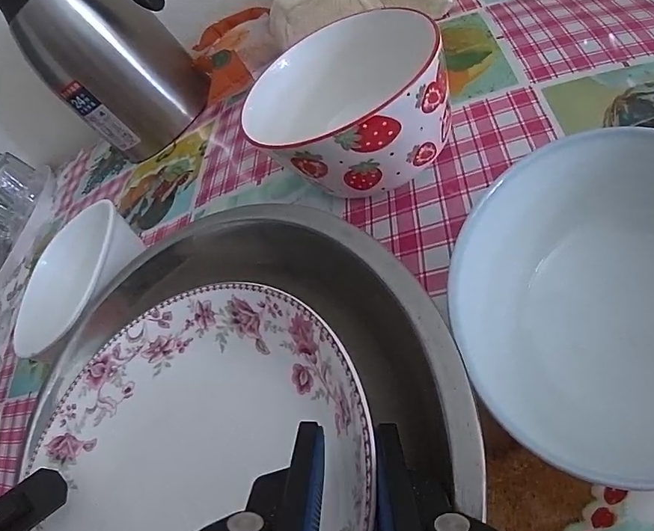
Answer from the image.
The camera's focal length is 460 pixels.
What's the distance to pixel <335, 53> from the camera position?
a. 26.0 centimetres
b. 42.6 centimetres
a. 26.0 centimetres
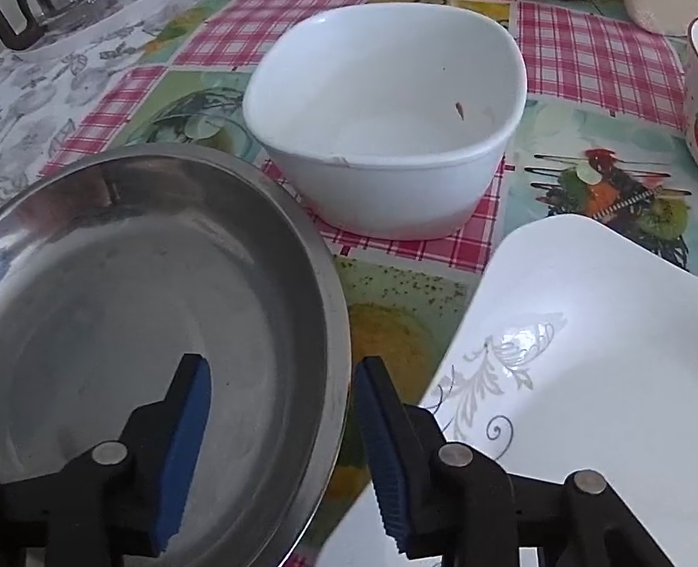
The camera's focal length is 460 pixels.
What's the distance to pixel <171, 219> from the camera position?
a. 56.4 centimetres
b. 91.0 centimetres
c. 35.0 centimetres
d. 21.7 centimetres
d. 21.7 centimetres
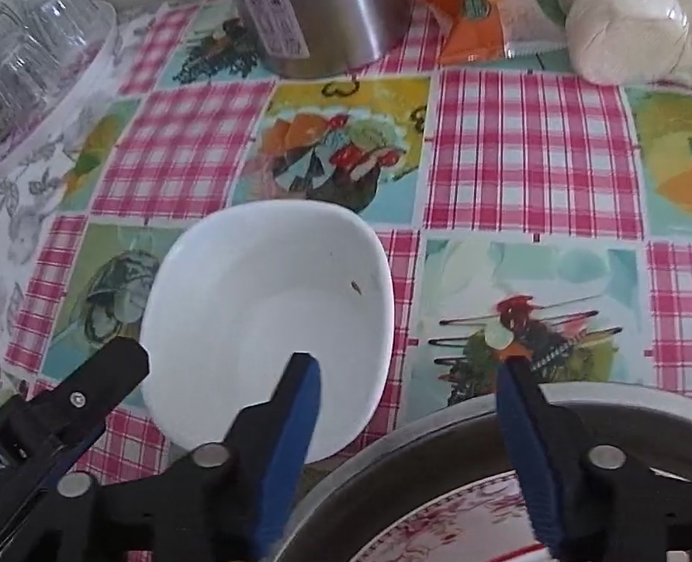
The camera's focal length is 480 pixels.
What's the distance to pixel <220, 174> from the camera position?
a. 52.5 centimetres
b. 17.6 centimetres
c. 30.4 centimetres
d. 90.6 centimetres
c. 30.4 centimetres
